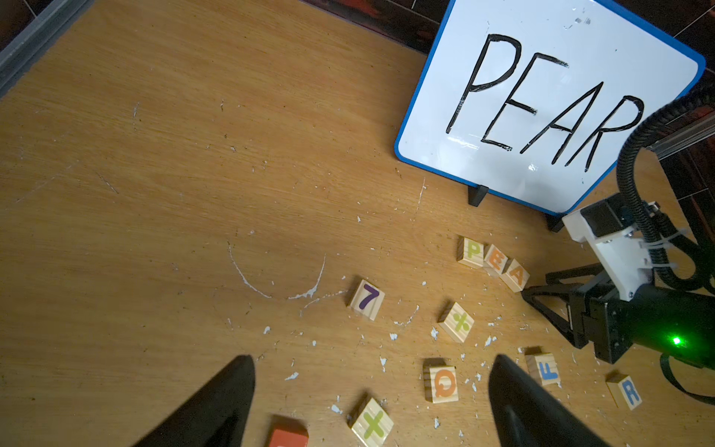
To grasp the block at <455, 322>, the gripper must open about 3.5 cm.
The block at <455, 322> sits 28.4 cm from the camera.
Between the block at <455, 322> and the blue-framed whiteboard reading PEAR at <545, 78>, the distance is 28.2 cm.
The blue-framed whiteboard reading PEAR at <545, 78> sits 28.8 cm from the camera.
